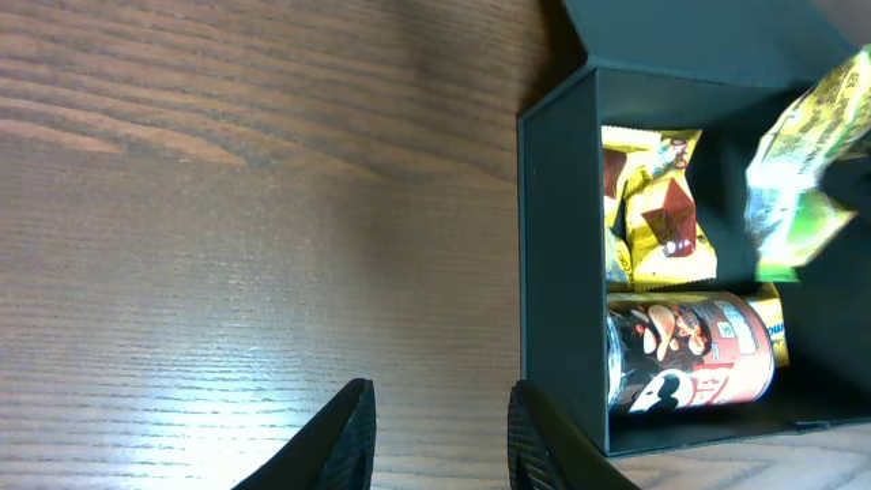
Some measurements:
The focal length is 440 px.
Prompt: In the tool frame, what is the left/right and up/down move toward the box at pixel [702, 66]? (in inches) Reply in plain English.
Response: Aligning the claw with the box at pixel [702, 66] in the tool frame takes 5.3 inches right and 2.2 inches up.

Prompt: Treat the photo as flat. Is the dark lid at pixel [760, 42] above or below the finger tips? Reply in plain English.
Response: The dark lid at pixel [760, 42] appears above the finger tips in the photo.

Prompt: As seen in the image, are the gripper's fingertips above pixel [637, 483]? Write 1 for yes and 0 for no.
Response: 1.

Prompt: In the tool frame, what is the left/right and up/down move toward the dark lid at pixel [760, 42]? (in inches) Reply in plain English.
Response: Aligning the claw with the dark lid at pixel [760, 42] in the tool frame takes 7.2 inches right and 2.6 inches up.

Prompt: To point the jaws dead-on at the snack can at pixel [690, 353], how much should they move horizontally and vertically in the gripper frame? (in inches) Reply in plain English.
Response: The alignment correction needed for the snack can at pixel [690, 353] in the gripper's own frame is 4.9 inches right and 2.8 inches down.

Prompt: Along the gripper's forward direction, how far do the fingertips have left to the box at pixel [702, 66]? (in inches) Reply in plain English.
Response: Only counting the approach direction, the box at pixel [702, 66] is forward of the fingertip plane by 6.7 inches.

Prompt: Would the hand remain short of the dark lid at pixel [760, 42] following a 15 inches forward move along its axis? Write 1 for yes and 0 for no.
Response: 0

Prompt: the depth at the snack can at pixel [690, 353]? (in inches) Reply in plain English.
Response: The snack can at pixel [690, 353] sits 8.6 inches from the camera.

